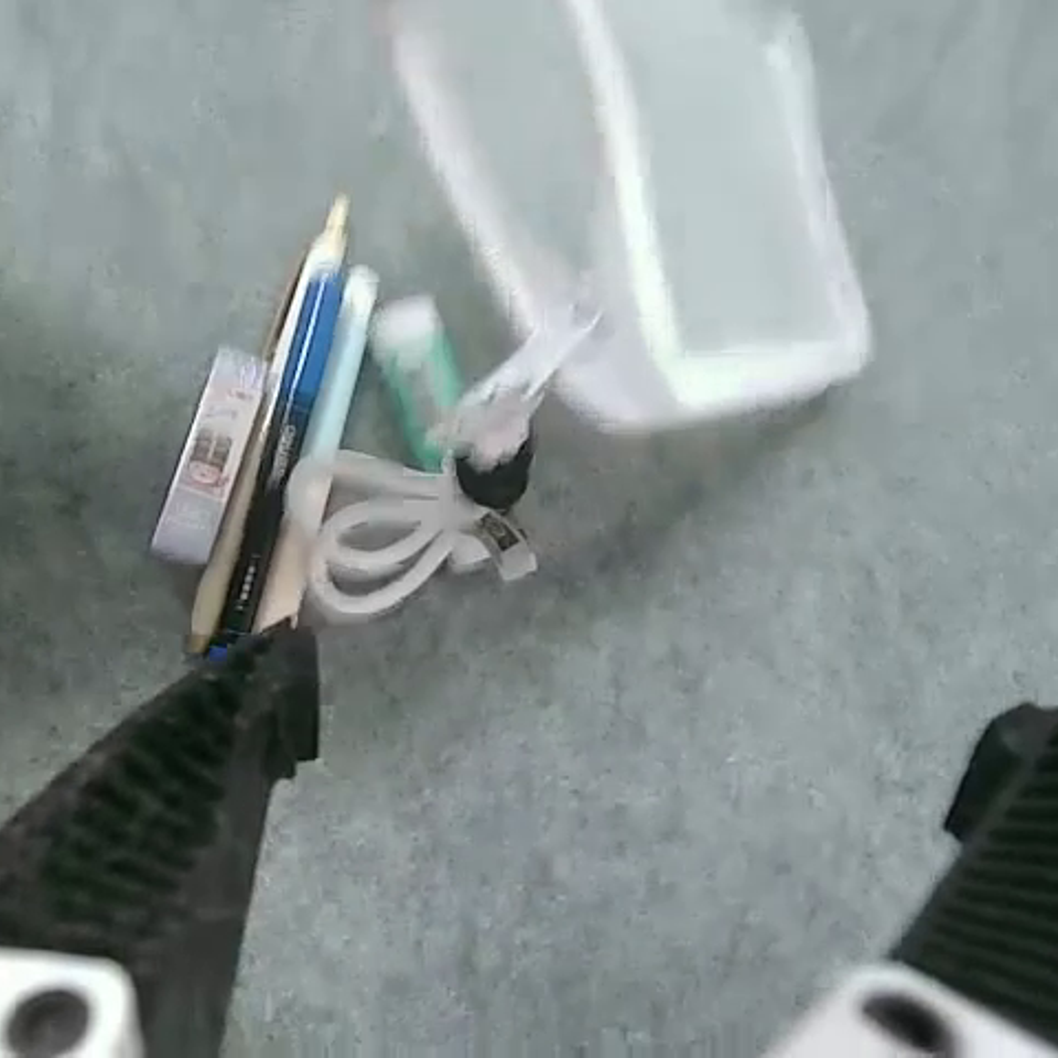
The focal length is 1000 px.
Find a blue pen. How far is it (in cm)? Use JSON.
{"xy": [311, 340], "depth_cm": 28.4}
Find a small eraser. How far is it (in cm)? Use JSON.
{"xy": [195, 505], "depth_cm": 27.4}
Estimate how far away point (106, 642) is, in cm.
27.9
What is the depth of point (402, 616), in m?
0.302
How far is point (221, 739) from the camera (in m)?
0.108
